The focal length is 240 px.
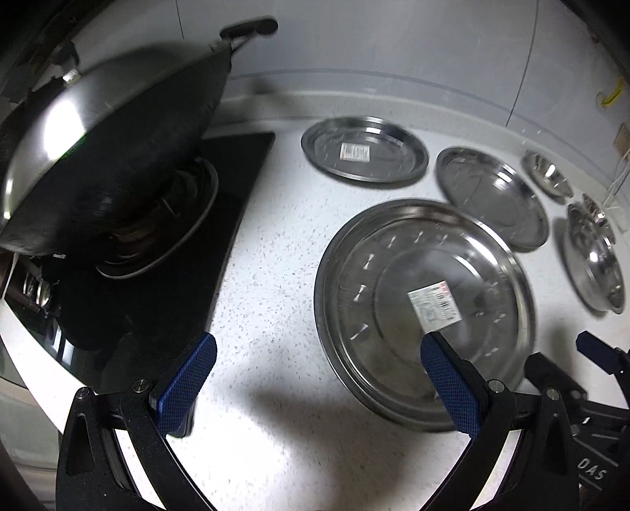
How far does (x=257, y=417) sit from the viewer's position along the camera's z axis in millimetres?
148

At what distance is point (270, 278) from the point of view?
0.681 ft

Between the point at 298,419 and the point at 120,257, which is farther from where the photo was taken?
the point at 120,257

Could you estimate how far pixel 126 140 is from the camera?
10.9 centimetres

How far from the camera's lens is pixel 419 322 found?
0.18 meters

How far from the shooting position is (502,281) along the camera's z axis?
0.593 feet

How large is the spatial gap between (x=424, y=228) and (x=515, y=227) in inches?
6.06

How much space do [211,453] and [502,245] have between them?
0.32m

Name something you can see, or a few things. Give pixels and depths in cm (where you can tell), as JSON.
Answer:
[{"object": "black gas hob", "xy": [157, 251], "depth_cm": 21.6}, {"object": "lidded wok", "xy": [106, 157]}]

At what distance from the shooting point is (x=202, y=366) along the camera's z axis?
0.09 m

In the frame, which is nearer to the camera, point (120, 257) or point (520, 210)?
point (120, 257)

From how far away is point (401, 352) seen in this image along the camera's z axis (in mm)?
169

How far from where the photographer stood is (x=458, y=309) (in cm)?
18.2

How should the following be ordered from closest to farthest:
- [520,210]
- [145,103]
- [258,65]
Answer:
1. [145,103]
2. [520,210]
3. [258,65]

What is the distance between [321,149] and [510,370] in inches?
13.28

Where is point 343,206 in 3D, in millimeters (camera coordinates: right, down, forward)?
(29, -61, 248)

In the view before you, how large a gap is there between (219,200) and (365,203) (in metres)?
0.17

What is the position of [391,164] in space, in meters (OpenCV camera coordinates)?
(0.100, -0.132, 0.286)
